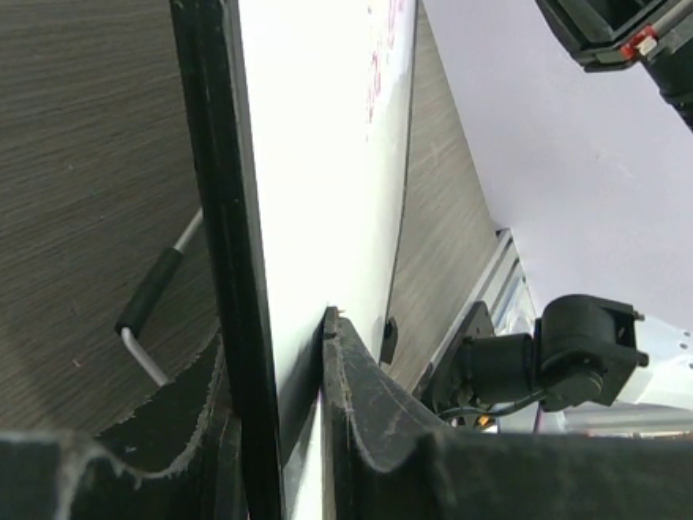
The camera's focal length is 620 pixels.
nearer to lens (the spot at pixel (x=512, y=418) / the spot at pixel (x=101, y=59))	spot at pixel (x=101, y=59)
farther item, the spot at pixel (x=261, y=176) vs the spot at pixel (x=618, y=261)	spot at pixel (x=618, y=261)
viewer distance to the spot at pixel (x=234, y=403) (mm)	93
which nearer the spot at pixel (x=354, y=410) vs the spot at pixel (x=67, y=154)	spot at pixel (x=354, y=410)
